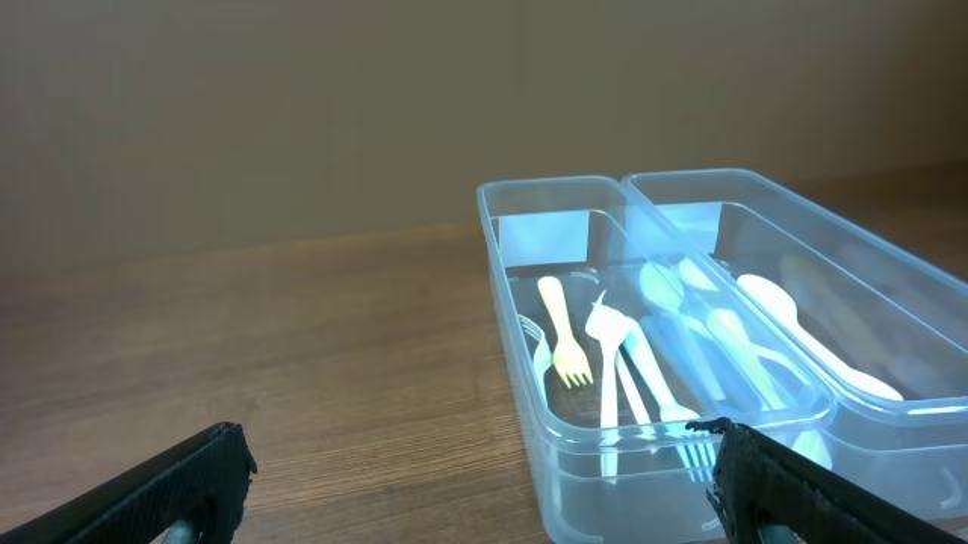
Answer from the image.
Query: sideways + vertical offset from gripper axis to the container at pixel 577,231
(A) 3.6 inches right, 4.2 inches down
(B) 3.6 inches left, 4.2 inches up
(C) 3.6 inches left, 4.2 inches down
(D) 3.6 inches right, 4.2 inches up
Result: A
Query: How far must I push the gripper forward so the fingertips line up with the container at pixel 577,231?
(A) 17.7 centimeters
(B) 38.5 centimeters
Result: B
